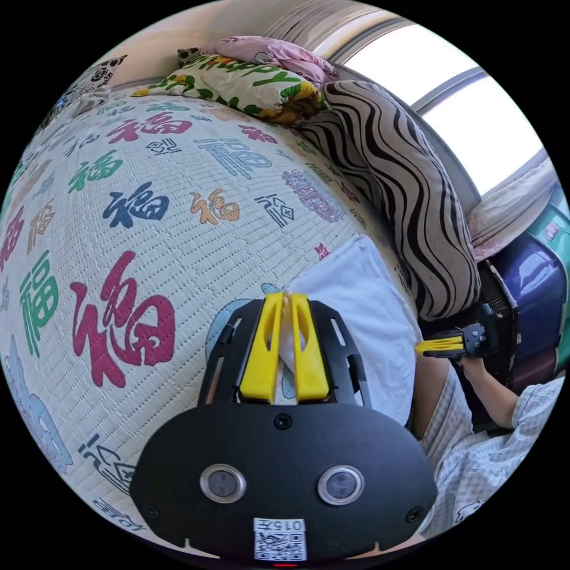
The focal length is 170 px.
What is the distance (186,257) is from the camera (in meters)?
0.16

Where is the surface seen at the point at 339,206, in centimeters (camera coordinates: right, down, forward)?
(14.5, -24.3, 42.9)

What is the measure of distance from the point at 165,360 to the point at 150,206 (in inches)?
7.35

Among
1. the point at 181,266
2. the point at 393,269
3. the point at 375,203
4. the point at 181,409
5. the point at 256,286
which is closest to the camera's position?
the point at 181,409

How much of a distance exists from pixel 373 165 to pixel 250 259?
0.59 metres

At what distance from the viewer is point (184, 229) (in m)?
0.17

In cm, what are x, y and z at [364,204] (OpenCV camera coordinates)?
(31.7, -36.3, 60.2)

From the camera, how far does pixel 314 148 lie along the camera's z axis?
628mm

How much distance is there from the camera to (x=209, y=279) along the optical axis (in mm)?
168

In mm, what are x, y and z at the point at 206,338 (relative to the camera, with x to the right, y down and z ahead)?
(-80, 45, 147)

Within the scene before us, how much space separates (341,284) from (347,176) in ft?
2.26

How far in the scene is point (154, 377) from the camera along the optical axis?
10.8 centimetres

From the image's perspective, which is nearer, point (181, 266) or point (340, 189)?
point (181, 266)

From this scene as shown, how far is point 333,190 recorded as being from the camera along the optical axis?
0.47 m

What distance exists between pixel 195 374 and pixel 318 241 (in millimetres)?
277

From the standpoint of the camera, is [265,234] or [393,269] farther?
[393,269]

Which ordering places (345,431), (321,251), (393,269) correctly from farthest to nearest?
(393,269)
(321,251)
(345,431)

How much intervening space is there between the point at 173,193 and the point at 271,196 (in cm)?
16.8

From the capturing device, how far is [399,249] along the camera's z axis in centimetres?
52.1

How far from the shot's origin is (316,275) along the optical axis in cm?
24.3

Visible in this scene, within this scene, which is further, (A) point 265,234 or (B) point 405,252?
(B) point 405,252

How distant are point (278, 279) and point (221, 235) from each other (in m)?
0.09

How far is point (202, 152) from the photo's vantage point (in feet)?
0.77
